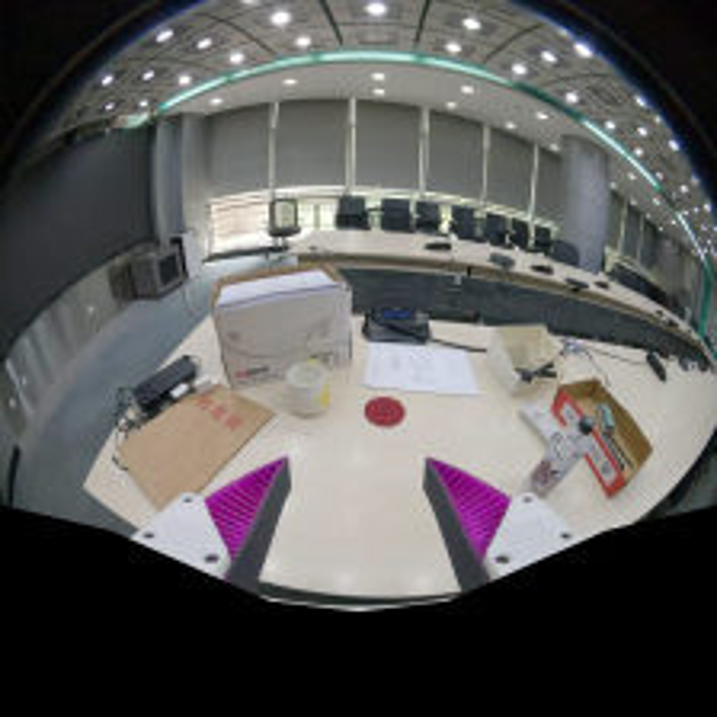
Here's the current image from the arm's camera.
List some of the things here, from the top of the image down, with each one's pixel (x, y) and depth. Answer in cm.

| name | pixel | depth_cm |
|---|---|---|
| black office chair | [350, 212] | 423.7 |
| black office chair | [395, 212] | 417.2 |
| black office chair | [427, 212] | 451.1 |
| black office chair | [283, 212] | 416.6 |
| black office chair | [462, 222] | 438.7 |
| black office chair | [520, 228] | 480.2 |
| black office chair | [497, 232] | 451.1 |
| black office chair | [542, 235] | 482.7 |
| black office chair | [561, 251] | 280.0 |
| white paper sheet | [292, 286] | 65.8 |
| white cardboard box | [260, 344] | 60.1 |
| small white open box | [529, 344] | 70.6 |
| white paper sheet | [395, 366] | 75.1 |
| white mug | [308, 392] | 55.1 |
| black power adapter | [152, 392] | 56.2 |
| red round coaster | [382, 411] | 61.4 |

